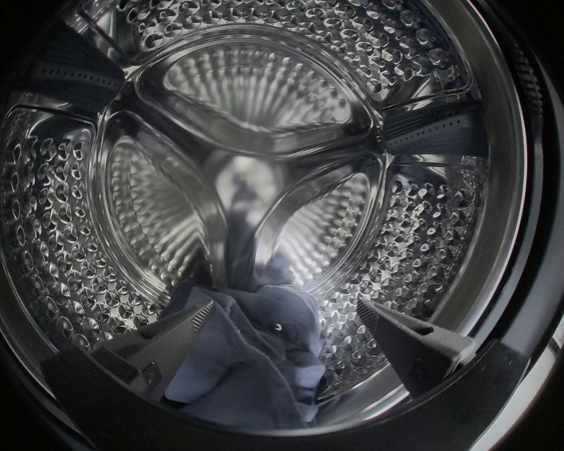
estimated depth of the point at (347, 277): 10.8 in
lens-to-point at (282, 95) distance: 6.9 in
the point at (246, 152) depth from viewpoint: 7.1 in
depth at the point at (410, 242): 7.6 in
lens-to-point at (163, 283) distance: 8.2 in
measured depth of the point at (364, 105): 7.7 in
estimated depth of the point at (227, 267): 8.6 in
